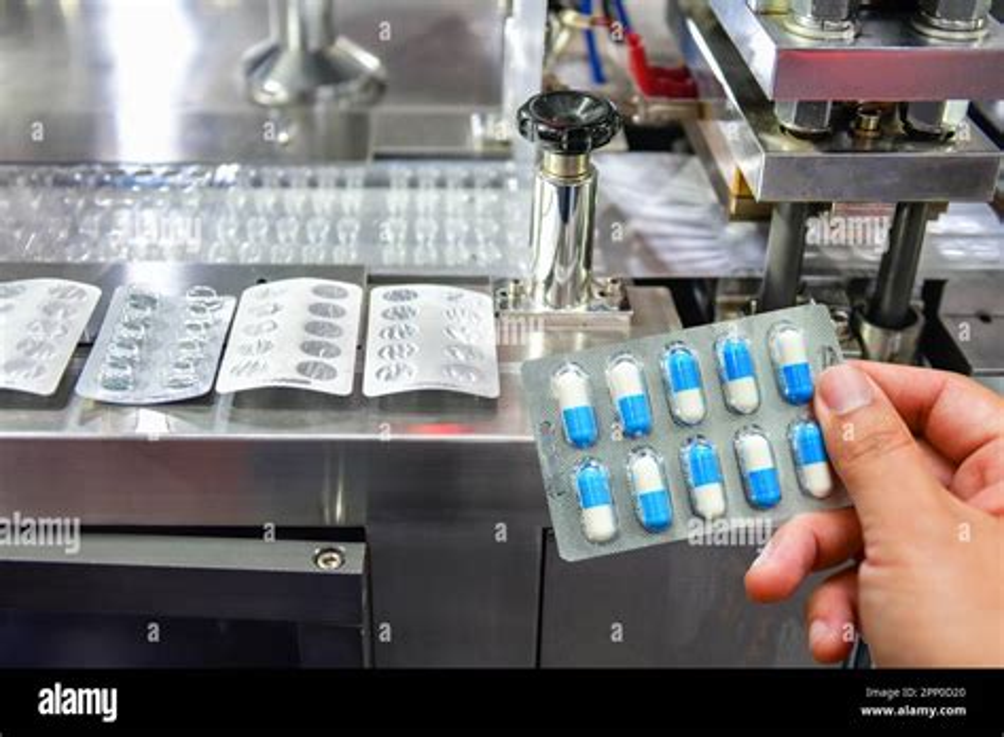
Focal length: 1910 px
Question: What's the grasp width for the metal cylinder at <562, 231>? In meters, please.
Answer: 0.029 m.

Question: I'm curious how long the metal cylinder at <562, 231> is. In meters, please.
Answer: 0.074 m.

